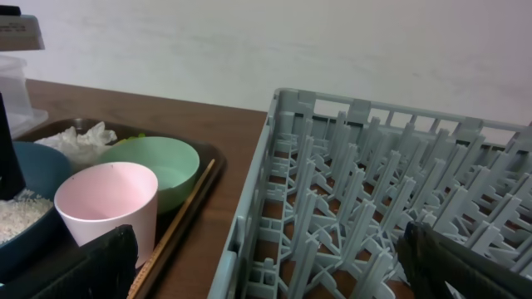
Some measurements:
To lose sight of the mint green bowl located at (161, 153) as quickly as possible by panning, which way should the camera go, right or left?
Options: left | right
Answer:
right
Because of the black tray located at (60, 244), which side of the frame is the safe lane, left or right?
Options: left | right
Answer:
right
